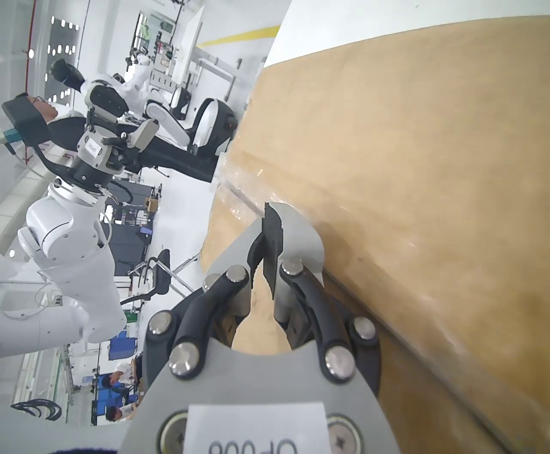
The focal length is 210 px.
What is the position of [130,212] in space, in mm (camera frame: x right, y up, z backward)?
(-2894, 130, -4298)

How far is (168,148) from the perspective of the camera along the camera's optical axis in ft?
4.865

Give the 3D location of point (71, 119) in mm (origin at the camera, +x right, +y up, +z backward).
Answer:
(-1282, 643, -1262)

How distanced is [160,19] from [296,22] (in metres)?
7.440

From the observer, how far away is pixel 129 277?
17.309 feet

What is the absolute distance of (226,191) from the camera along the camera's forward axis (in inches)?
8.40

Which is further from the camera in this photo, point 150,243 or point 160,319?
point 150,243

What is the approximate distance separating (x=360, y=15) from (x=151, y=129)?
374mm

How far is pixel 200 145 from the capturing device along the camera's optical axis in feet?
6.381

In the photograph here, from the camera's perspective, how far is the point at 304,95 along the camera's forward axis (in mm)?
144

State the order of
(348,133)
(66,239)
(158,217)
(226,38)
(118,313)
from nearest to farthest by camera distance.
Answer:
(348,133) < (66,239) < (118,313) < (226,38) < (158,217)

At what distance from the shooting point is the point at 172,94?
394.6 cm

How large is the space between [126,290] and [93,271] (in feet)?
21.623

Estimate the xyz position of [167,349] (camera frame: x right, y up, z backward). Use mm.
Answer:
(-30, -40, -61)

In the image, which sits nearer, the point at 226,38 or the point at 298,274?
the point at 298,274

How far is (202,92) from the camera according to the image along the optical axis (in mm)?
3217

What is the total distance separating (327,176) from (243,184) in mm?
90

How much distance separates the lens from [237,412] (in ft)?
0.158

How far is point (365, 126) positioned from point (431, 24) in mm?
256

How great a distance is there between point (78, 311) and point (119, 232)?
4855 mm

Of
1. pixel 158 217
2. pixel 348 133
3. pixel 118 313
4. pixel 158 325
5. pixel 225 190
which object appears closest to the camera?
pixel 158 325

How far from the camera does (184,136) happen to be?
6.305 ft

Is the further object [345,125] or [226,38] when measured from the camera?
[226,38]
